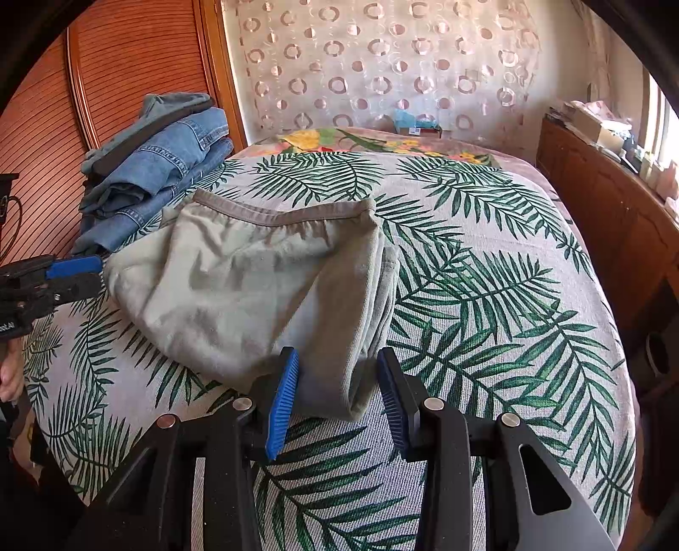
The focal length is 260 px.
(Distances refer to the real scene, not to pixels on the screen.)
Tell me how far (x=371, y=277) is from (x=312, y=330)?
4.3 centimetres

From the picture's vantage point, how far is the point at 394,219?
21.6cm

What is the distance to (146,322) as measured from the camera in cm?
13.7

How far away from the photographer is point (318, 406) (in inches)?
4.31

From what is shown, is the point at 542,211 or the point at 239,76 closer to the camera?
the point at 542,211

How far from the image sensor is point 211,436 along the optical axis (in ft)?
0.198

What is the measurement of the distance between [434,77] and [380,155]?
1.678 m

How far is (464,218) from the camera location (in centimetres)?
21.1

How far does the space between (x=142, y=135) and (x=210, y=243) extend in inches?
9.32

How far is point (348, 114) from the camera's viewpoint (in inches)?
64.19

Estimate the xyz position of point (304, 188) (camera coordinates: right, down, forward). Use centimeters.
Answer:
(-3.6, -11.2, 27.1)

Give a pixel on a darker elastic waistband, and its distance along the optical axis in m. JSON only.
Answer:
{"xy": [275, 214], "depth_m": 0.193}

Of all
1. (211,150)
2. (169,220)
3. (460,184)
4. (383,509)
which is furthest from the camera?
(211,150)

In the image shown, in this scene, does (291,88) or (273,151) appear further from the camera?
(291,88)

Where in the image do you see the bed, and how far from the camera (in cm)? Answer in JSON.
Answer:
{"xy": [488, 296], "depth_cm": 15.0}

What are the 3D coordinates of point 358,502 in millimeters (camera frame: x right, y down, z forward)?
(8, 87, 83)

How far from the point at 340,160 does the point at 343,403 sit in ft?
1.032

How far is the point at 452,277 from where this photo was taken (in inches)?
6.45

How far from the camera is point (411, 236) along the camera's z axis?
197mm
